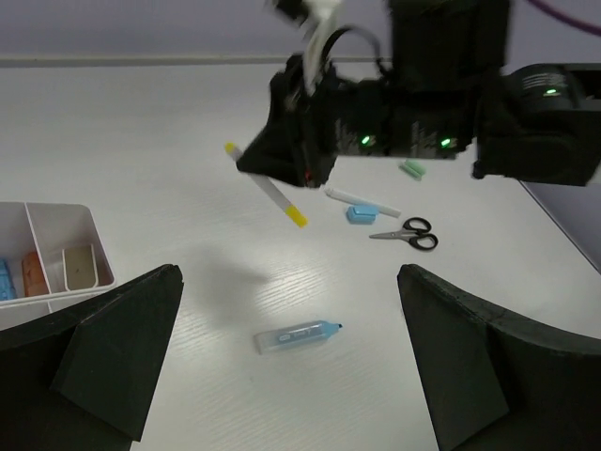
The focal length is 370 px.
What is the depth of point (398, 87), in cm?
24.7
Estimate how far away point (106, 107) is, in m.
0.51
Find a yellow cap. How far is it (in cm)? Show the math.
Pixel: (295, 215)
Opposite edges: (288, 207), (305, 225)
Apparent size = sqrt((305 - 288)^2 + (225 - 207)^2) = 25 px
Actual size: about 2.9 cm
Depth = focal length * actual size / apparent size = 370 * 2.9 / 25 = 42.9 cm
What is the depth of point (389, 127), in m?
0.27
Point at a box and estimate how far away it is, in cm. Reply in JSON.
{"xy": [47, 229], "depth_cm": 34.3}
